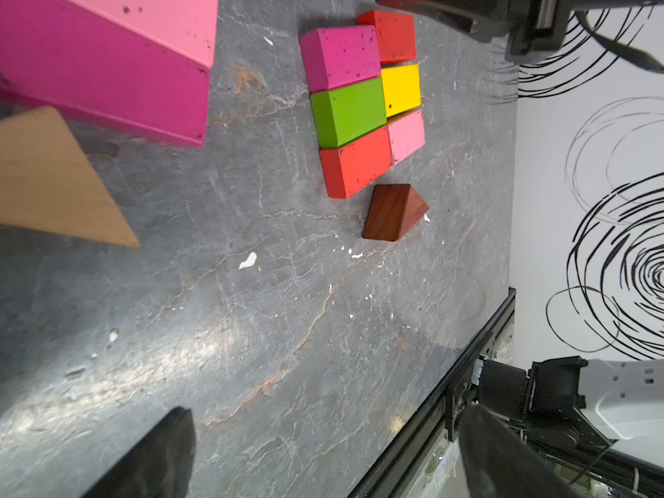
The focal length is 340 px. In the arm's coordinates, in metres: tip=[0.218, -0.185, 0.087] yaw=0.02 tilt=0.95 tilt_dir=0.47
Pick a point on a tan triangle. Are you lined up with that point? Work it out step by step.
Tan triangle: at (5, 177)
Where the gripper would land if lowered vertically: (181, 344)
Offset right in the picture ~ -0.055 m
Offset up in the picture ~ 0.063 m
Picture right, in the arm's axes = (cos(yaw), sin(yaw)) = (cos(0.02), sin(0.02)) = (1.000, 0.020)
Picture up, in the arm's axes = (-sin(yaw), cos(yaw)) = (-0.020, 1.000)
Move = offset right * picture right + offset up * picture up = -0.055 * (1.000, 0.020) + 0.063 * (-0.020, 1.000) = (-0.056, 0.062) m
New position = tip + move = (0.218, -0.185) + (-0.056, 0.062) = (0.162, -0.123) m
Length of the move = sqrt((-0.056)**2 + 0.062**2) = 0.084 m
Lined up (within 0.02 m)? 0.084 >= 0.02, so no
